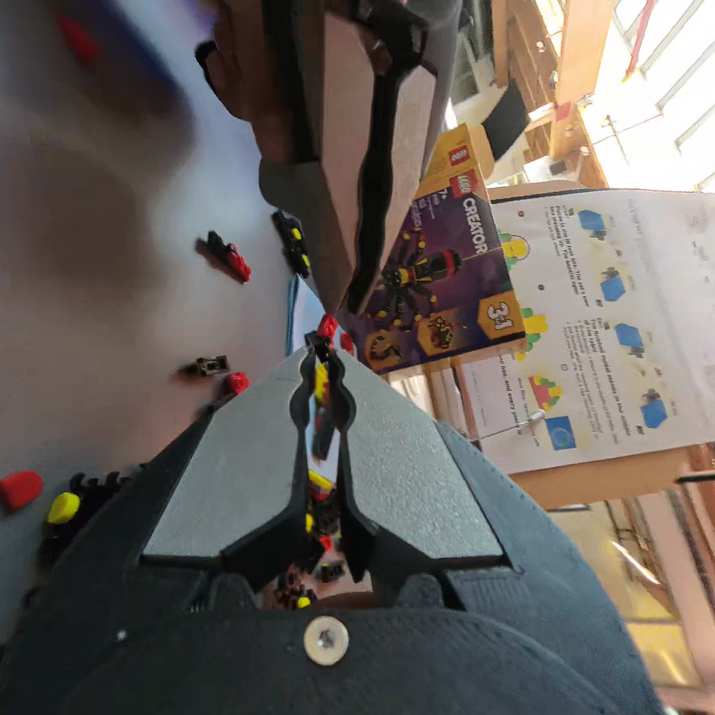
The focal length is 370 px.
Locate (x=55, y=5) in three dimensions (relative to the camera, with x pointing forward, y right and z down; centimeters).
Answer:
(13.9, -11.3, -13.0)

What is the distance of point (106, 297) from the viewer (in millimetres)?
123

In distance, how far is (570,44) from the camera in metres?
5.46

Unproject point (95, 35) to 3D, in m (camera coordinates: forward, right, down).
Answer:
(0.152, -0.108, -0.130)

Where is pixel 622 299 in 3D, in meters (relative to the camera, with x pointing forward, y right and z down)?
(0.424, 0.274, -0.058)

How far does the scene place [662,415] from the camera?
1.288ft

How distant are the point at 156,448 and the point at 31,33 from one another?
0.484ft

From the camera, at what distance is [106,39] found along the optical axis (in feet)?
0.52

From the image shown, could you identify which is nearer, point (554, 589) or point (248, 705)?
point (248, 705)

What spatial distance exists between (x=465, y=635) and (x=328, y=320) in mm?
122

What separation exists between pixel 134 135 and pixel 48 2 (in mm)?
45

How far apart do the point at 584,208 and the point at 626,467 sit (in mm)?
278

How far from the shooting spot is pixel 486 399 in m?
0.38

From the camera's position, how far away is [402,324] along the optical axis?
33.1cm

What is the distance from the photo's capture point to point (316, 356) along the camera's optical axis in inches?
5.63

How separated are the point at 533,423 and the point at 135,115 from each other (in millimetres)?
381

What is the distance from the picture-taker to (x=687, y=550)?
206.41 inches

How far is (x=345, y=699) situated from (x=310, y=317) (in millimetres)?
241

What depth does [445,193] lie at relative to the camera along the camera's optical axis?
33.8 cm
